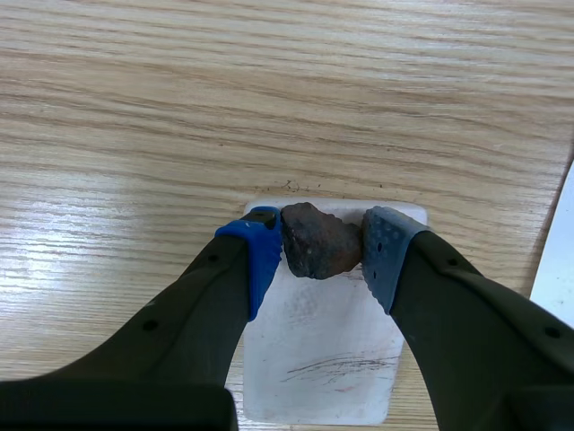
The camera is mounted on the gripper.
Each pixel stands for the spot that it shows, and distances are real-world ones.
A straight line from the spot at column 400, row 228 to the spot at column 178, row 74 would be 0.083 m long.
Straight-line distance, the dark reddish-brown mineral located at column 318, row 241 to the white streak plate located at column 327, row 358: 0.050 m.
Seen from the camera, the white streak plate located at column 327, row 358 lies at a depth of 0.140 m.
